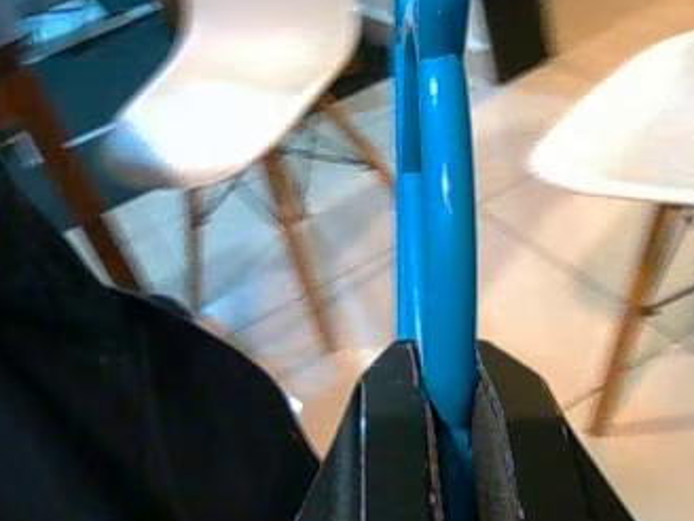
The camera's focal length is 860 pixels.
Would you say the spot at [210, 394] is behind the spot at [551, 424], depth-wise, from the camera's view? Yes.
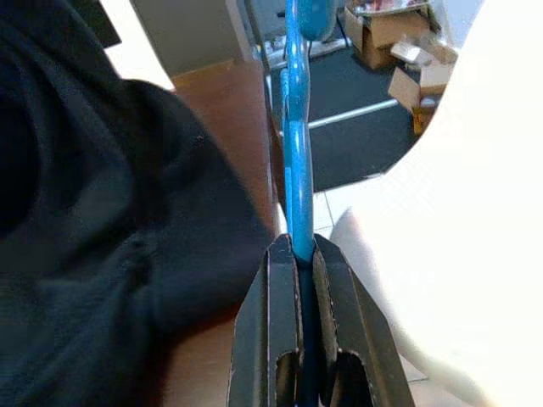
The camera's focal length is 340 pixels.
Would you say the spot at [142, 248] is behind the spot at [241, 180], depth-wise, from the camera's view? No.
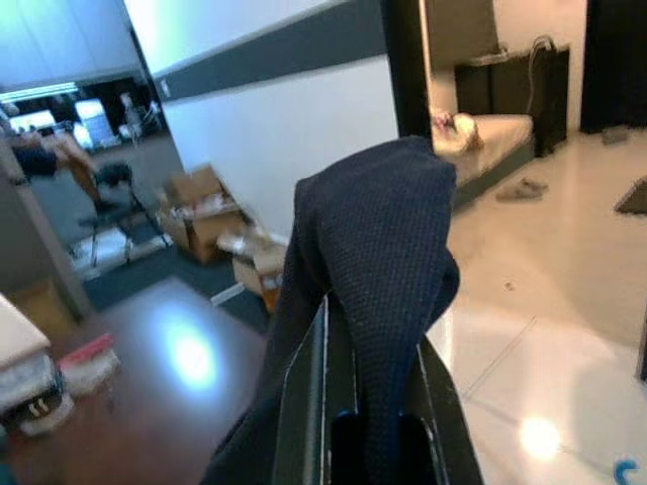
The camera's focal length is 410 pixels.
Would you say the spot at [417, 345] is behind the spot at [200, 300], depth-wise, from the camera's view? No.
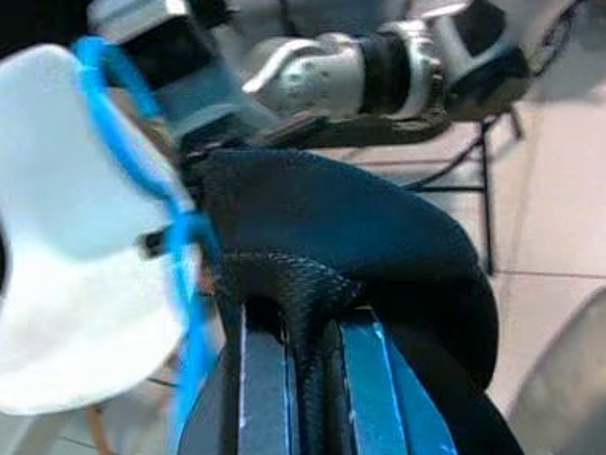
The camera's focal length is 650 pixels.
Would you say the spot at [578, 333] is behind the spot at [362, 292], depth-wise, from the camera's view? Yes.
